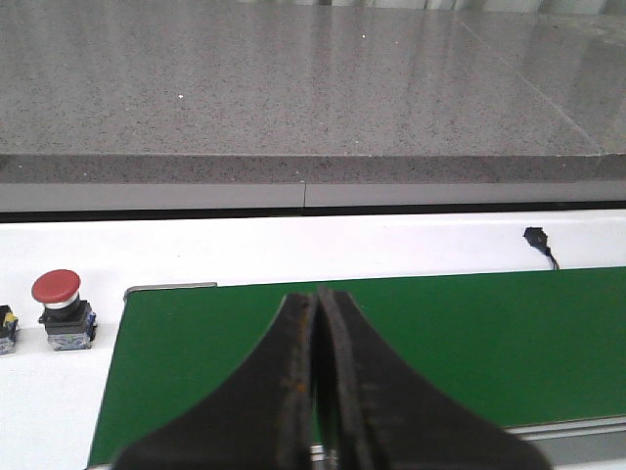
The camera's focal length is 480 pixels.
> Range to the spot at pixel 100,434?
32.4 centimetres.
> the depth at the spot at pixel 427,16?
104.9 centimetres.
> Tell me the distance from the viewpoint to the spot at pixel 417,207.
65.5 centimetres.
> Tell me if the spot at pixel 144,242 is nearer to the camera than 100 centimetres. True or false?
True.
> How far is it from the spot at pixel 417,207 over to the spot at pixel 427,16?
58.6 centimetres.
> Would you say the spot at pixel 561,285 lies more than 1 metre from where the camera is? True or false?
False.
